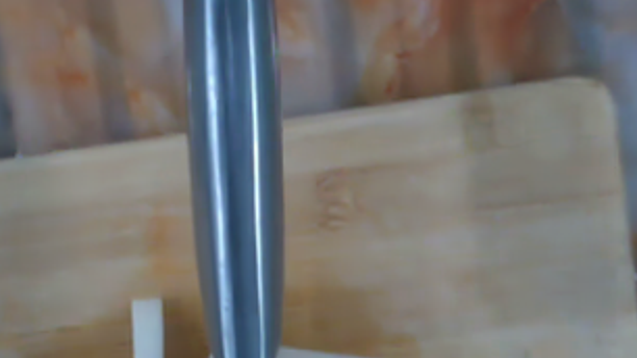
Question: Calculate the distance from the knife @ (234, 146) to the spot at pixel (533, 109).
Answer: 17.4 cm

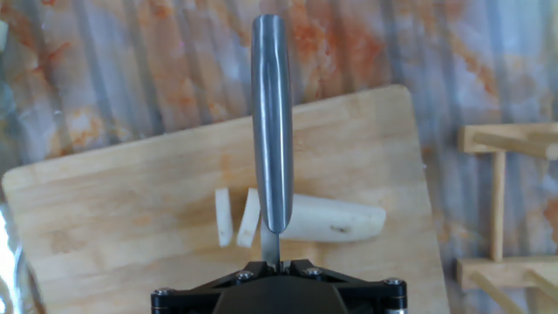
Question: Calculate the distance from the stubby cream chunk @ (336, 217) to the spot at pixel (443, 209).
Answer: 10.5 cm

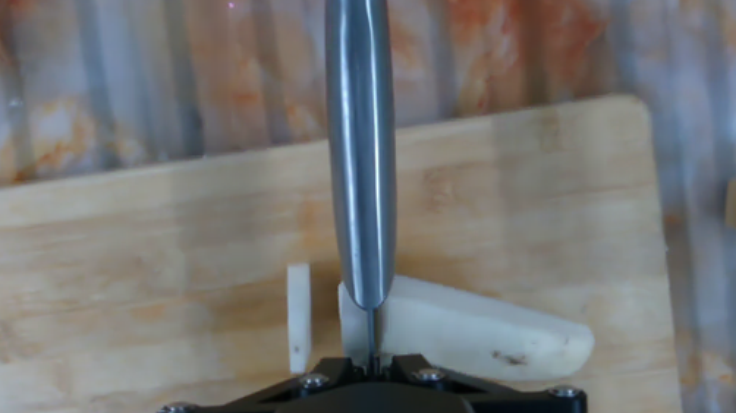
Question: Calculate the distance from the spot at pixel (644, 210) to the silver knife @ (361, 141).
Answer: 17.6 cm

